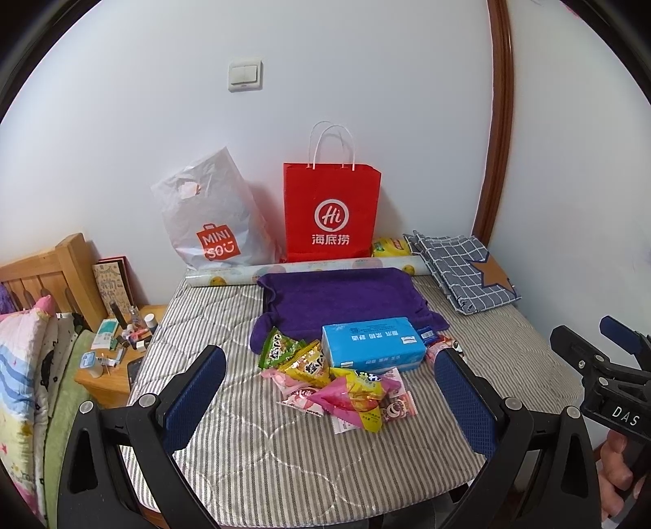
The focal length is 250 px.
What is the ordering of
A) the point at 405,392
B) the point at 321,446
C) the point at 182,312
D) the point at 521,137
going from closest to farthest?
the point at 321,446 → the point at 405,392 → the point at 182,312 → the point at 521,137

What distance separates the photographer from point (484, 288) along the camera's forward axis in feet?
1.921

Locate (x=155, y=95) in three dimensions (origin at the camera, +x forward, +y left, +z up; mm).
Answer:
(421, 482, 498)

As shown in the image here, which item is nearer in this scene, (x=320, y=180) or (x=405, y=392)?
(x=405, y=392)

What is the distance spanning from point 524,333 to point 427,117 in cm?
65.1

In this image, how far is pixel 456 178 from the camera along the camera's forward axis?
713mm

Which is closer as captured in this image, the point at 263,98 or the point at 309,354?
the point at 309,354

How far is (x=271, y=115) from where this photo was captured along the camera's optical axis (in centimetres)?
53.8

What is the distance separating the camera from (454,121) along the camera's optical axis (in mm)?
604

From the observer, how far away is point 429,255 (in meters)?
0.629

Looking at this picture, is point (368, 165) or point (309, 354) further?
point (368, 165)

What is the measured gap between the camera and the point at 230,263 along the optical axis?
0.581 metres

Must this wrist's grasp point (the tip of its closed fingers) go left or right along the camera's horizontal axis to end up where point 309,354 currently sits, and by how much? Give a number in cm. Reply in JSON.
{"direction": "left", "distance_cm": 2.9}

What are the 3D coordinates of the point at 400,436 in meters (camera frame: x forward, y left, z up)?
(0.291, -0.099, -0.224)

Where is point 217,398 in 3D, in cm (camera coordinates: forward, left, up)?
(32.3, 17.3, -18.7)

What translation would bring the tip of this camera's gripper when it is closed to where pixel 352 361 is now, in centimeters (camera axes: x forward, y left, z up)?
(21.5, -3.1, -8.8)

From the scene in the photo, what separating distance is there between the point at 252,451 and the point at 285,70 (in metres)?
0.788

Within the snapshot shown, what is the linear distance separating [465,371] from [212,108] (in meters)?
0.722

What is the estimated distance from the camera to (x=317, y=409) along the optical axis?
0.978 feet

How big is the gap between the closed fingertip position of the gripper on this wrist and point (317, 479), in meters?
0.240

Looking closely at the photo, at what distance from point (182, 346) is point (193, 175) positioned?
33.5 centimetres

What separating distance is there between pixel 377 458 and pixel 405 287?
398 millimetres

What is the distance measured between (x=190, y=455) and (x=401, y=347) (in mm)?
353

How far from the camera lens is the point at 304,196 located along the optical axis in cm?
56.9

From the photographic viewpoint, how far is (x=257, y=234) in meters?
0.582

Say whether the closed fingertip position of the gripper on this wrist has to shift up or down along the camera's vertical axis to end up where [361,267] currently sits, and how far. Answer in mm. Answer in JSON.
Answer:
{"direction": "up", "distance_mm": 58}

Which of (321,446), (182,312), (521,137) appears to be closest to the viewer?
(321,446)
